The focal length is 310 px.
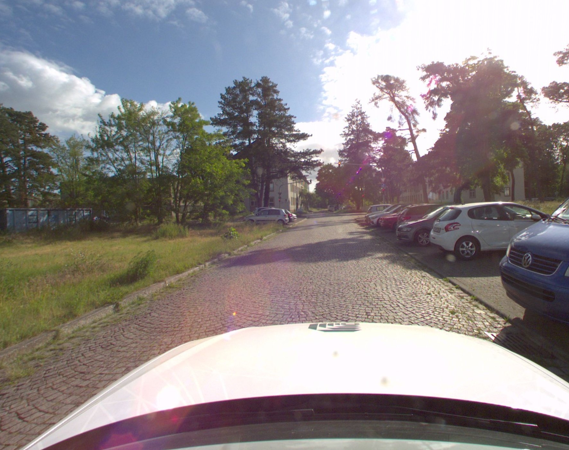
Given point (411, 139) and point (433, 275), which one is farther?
point (411, 139)

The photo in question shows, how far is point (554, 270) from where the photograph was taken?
2.93m

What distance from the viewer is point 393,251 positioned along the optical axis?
394 inches

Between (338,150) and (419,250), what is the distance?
2423 inches

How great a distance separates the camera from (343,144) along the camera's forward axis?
6929 centimetres

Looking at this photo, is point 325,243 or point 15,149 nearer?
point 325,243

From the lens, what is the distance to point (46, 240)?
18.7 meters

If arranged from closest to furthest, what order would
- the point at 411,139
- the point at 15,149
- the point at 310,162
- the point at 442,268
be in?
the point at 442,268
the point at 411,139
the point at 310,162
the point at 15,149

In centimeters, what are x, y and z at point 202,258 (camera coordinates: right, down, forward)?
(-238, 96, 998)

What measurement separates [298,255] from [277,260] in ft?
2.88

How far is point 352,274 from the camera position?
6779mm

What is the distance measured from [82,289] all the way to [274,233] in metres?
13.9

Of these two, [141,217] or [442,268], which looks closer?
[442,268]

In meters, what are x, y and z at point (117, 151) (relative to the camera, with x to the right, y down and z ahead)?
(-11.79, -5.34, 24.27)

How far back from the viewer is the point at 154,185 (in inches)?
958

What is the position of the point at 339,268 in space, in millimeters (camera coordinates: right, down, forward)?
(1391, 1042, 7553)

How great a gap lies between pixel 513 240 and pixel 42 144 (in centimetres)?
7229

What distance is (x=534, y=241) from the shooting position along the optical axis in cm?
338

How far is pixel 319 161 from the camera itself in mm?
44190

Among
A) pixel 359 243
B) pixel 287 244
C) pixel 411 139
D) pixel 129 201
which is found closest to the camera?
pixel 359 243

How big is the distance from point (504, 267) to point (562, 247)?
0.88 metres

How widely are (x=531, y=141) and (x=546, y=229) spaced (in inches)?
2598

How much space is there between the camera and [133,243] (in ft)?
55.3
